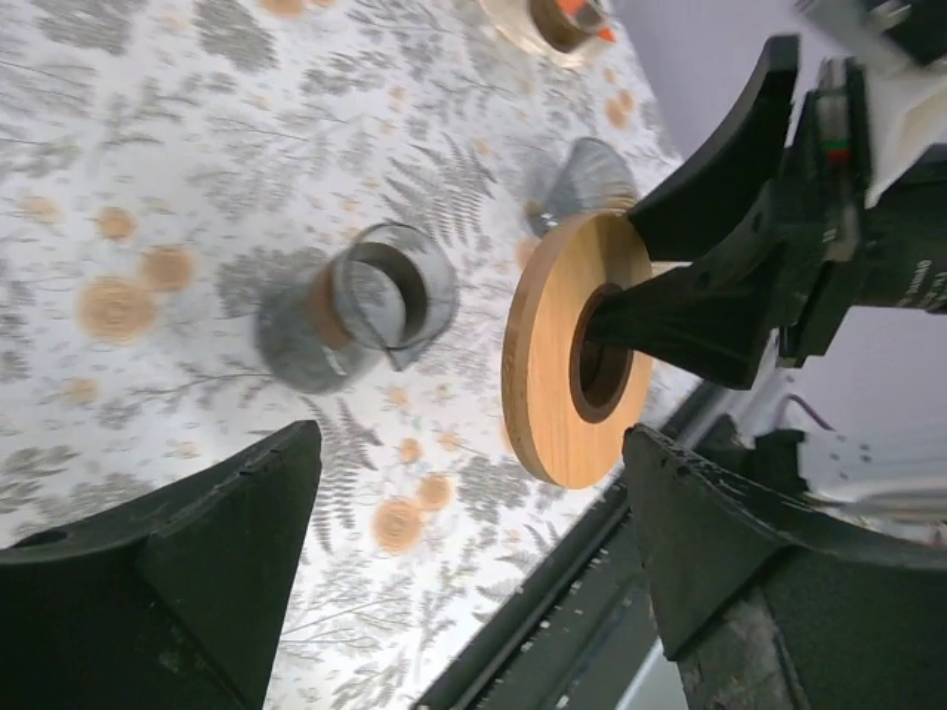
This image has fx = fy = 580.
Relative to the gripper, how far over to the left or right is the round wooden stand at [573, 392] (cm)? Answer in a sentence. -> Measured sideways from the fingers, the position of the round wooden stand at [573, 392] is 4.1 centimeters to the right.
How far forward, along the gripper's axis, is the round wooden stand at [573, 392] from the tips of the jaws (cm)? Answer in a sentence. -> To be level with the round wooden stand at [573, 392], the gripper must still advance 6.1 centimeters.
